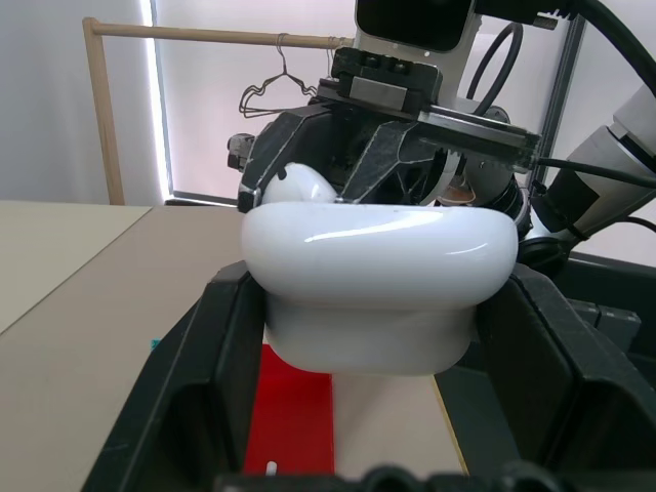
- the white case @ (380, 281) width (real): 4.5 centimeters.
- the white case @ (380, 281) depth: 7.5 centimeters.
